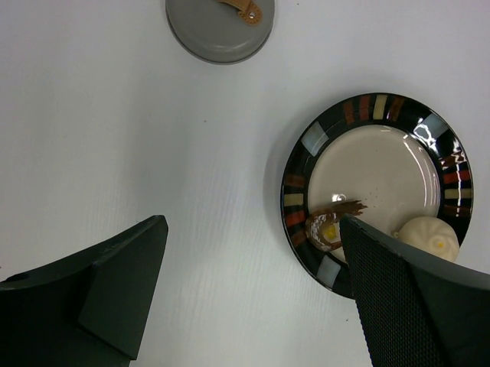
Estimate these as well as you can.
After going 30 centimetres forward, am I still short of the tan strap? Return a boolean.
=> false
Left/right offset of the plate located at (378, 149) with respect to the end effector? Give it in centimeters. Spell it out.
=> fourteen centimetres to the right
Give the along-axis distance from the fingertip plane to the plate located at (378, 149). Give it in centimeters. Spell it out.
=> sixteen centimetres
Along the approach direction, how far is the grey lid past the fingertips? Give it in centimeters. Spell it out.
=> twenty-two centimetres
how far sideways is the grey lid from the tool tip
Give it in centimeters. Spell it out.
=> four centimetres to the left
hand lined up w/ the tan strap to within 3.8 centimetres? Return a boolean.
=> true
